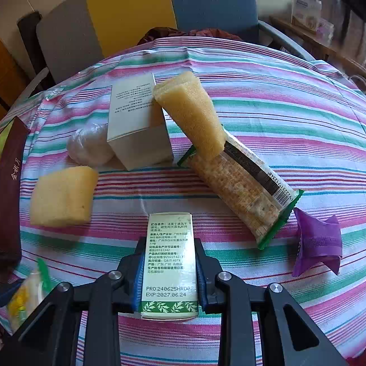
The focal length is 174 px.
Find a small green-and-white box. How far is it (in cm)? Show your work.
Location: (170, 262)
Edges: (143, 266), (196, 266)
Size in pixels = 196 − 143 = 53 px
Real size ≈ 3.1 cm
Depth = focal length × real size ÷ size in pixels = 174 × 3.1 ÷ 53 = 10.2 cm
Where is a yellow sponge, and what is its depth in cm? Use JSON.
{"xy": [62, 196], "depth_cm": 13.7}
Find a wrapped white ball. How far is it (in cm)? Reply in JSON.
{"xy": [88, 145], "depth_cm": 16.4}
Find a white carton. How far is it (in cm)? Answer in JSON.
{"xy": [139, 121], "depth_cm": 13.2}
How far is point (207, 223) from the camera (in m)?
0.14
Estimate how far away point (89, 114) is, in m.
0.23
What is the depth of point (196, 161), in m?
0.15
